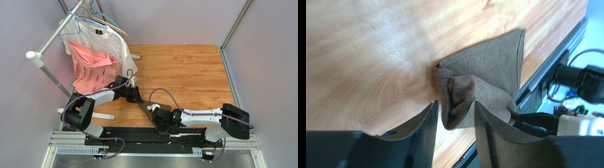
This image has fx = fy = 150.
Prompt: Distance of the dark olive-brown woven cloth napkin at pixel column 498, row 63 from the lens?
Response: Looks like 246 millimeters.

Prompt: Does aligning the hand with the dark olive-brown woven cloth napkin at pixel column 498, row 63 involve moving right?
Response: yep

